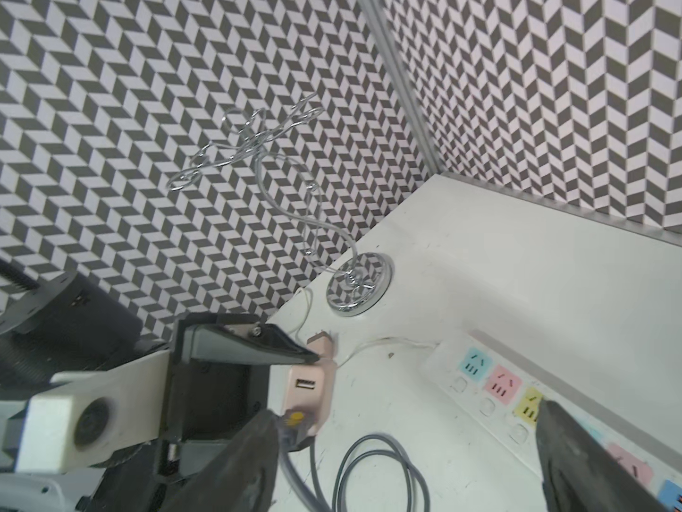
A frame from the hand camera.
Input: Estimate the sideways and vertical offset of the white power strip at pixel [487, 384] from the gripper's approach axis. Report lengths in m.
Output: It's 0.128 m to the right and 0.246 m down.
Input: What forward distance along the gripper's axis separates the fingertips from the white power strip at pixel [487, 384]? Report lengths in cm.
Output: That'd be 22.5 cm.
